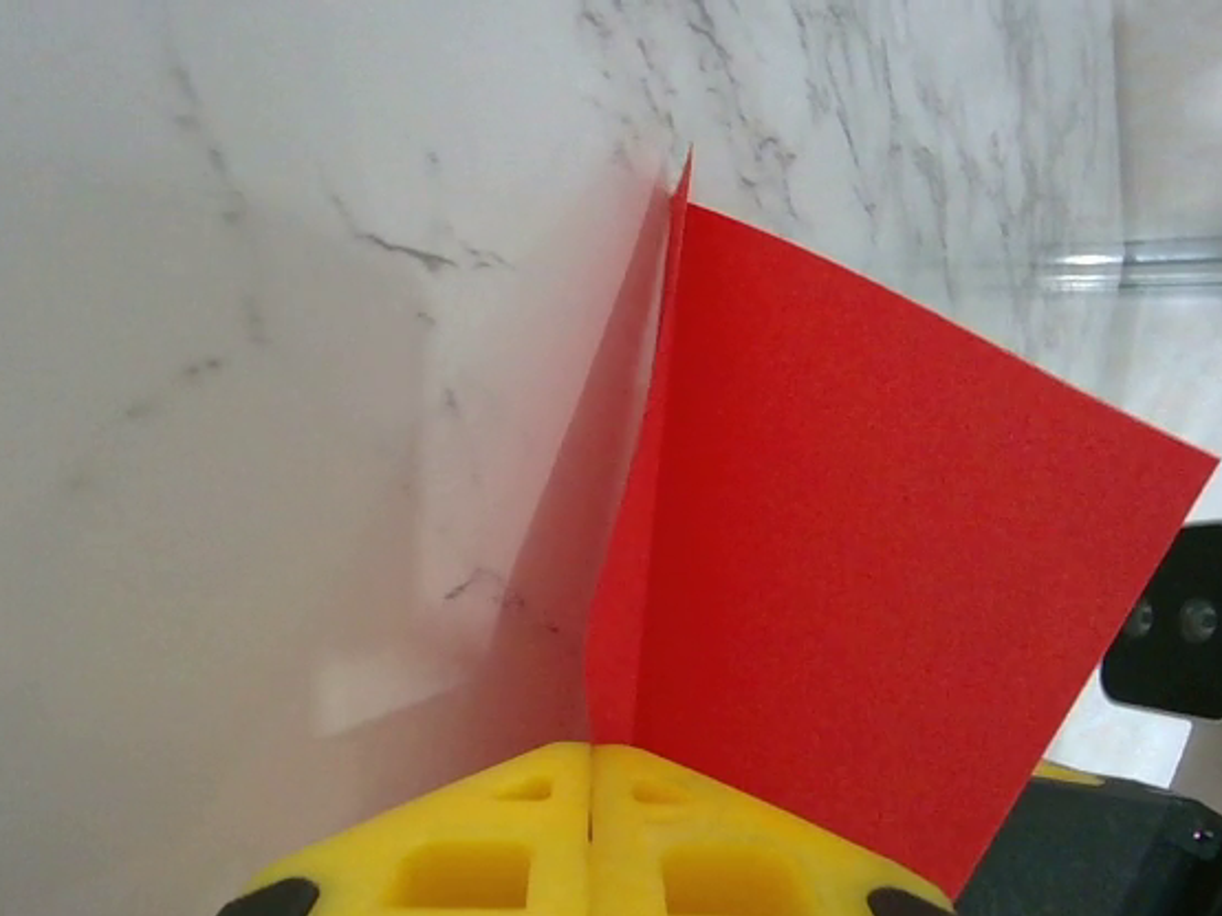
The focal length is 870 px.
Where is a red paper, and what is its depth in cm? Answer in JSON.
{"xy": [890, 538], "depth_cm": 12.0}
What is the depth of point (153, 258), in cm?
7.1
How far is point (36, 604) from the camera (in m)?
0.07
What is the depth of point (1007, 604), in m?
0.12
